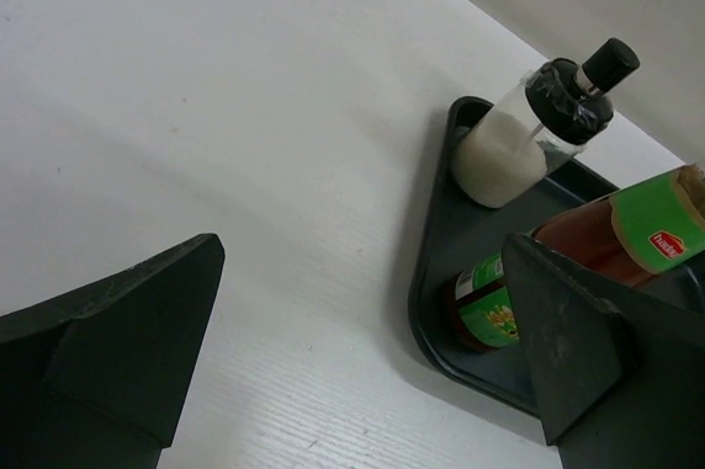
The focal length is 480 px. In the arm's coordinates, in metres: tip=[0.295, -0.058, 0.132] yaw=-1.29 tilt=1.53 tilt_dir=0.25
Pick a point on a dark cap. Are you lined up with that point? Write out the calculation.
Dark cap: pixel (615, 60)
Where the gripper would land, going straight down: (240, 352)
Offset right in the picture: about 0.151 m
Offset up in the picture: about 0.153 m
Picture right, in the arm's axes = (cos(yaw), sin(yaw)) = (cos(-1.29), sin(-1.29)) = (0.277, -0.961)
Picture up, in the arm's axes = (-sin(yaw), cos(yaw)) = (0.961, 0.277)
Move = offset right * picture right + offset up * picture up = 0.151 * (0.277, -0.961) + 0.153 * (0.961, 0.277) = (0.189, -0.103) m
Target = tip + move = (0.295, -0.058) + (0.189, -0.103) = (0.484, -0.161) m
Length of the move = sqrt(0.189^2 + (-0.103)^2) = 0.215 m
Lined up (within 0.02 m)? 0.215 >= 0.02, so no
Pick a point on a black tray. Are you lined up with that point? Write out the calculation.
Black tray: pixel (465, 233)
Where the gripper would land, going straight down: (240, 352)
Offset right in the picture: about 0.146 m
Offset up in the picture: about 0.109 m
Picture right, in the arm's axes = (cos(yaw), sin(yaw)) = (cos(-1.29), sin(-1.29)) = (0.277, -0.961)
Picture up, in the arm's axes = (-sin(yaw), cos(yaw)) = (0.961, 0.277)
Move = offset right * picture right + offset up * picture up = 0.146 * (0.277, -0.961) + 0.109 * (0.961, 0.277) = (0.145, -0.110) m
Target = tip + move = (0.295, -0.058) + (0.145, -0.110) = (0.440, -0.168) m
Length of the move = sqrt(0.145^2 + (-0.110)^2) = 0.182 m
Lined up (within 0.02 m)? 0.182 >= 0.02, so no
